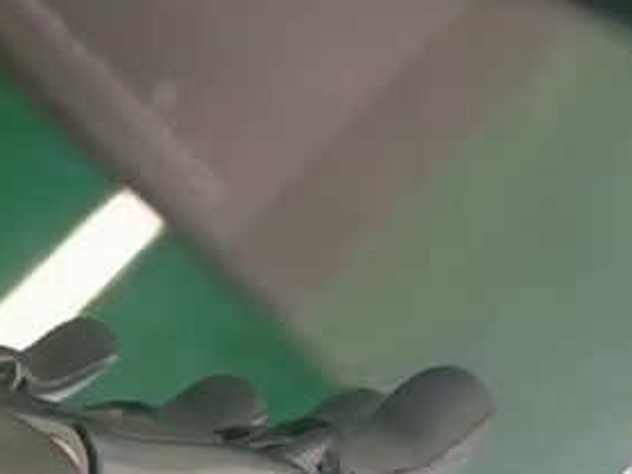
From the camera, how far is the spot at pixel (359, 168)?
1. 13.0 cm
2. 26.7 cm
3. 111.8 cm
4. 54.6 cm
2. 26.7 cm
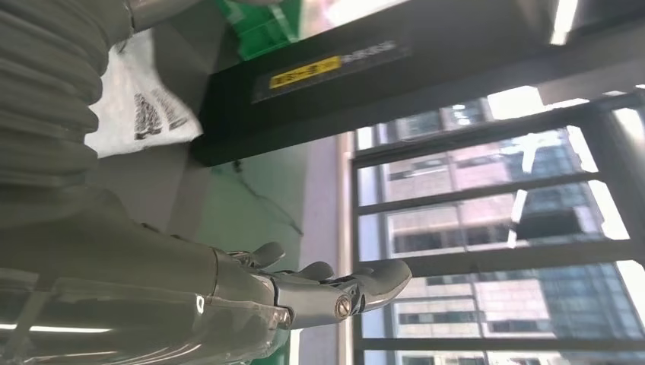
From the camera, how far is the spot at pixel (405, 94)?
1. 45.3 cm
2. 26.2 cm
2. 26.2 cm
